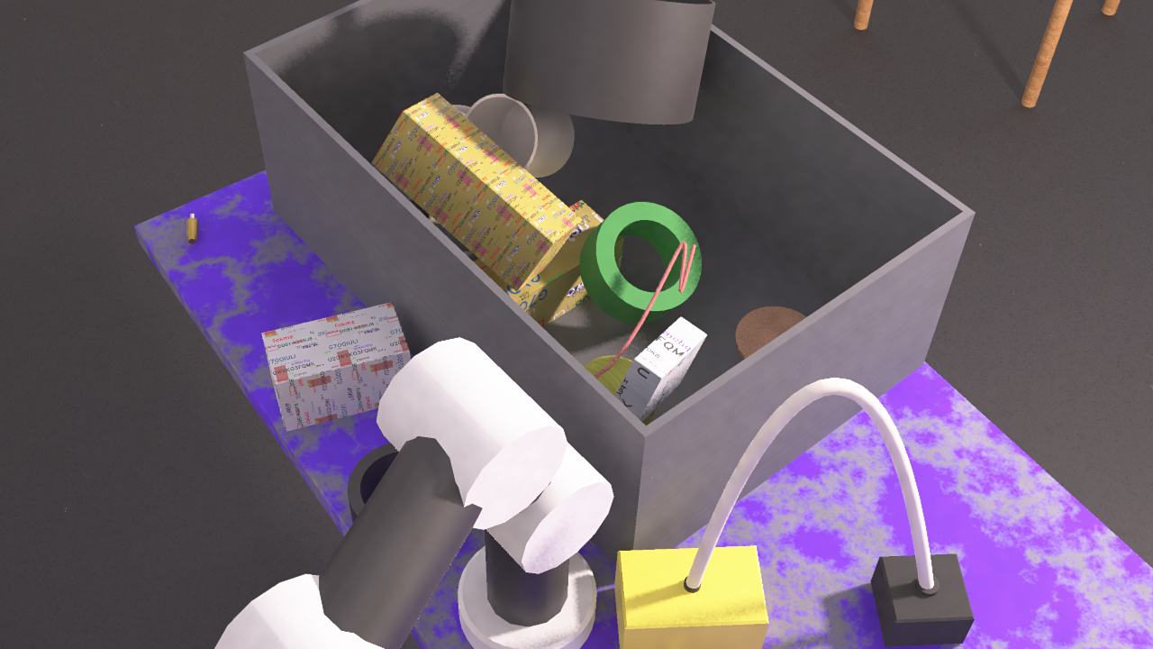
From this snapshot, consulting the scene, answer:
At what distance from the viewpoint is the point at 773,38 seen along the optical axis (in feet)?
9.370

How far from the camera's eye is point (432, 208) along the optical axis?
1.364 meters

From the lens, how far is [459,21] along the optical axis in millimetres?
1551

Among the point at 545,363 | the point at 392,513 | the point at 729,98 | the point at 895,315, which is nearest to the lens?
the point at 392,513

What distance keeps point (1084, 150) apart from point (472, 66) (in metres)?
1.510

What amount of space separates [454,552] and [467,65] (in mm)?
810

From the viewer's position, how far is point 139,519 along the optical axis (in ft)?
6.806

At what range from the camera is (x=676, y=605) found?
1174mm

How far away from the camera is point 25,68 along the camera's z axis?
273.4 centimetres

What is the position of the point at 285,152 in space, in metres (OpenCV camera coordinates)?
(-0.297, -0.175, 1.429)

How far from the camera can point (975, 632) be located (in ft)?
4.057

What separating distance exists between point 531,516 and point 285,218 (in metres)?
0.634

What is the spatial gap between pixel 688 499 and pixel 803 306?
330mm

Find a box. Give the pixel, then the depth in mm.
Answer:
[335, 364], 1316 mm

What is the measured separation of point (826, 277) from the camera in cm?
147.7

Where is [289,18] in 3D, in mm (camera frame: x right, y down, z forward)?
(-586, -624, 2856)

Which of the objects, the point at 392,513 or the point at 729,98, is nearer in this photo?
the point at 392,513

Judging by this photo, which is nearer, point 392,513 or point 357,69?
point 392,513
